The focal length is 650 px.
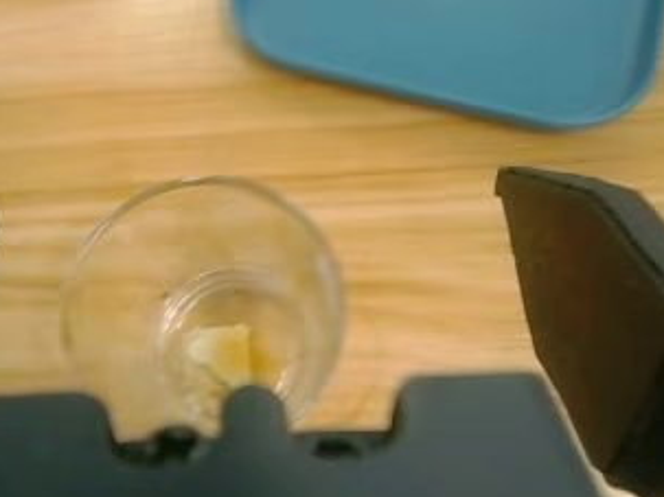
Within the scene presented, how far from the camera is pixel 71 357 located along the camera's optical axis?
23.9 cm

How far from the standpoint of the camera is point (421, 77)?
272 mm

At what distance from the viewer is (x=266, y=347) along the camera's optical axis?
0.790 feet

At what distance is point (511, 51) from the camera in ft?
0.904

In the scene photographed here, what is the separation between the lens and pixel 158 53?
10.92 inches

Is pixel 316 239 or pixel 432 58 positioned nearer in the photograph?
pixel 316 239

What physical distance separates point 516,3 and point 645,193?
9.4 centimetres

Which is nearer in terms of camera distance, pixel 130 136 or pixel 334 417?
pixel 334 417

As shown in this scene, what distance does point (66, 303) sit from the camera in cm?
24.5

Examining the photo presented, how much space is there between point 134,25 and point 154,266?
11.3 cm

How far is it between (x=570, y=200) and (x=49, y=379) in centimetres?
20.4

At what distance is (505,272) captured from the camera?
250mm

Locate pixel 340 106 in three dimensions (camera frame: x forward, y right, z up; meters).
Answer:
(0.270, 0.003, 0.058)

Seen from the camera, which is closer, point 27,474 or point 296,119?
point 27,474

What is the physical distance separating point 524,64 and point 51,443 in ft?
0.852

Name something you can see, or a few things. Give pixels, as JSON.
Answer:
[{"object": "glass", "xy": [200, 292]}]

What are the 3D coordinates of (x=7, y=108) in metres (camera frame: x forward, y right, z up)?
(0.270, -0.141, 0.061)

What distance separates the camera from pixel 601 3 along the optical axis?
0.282m
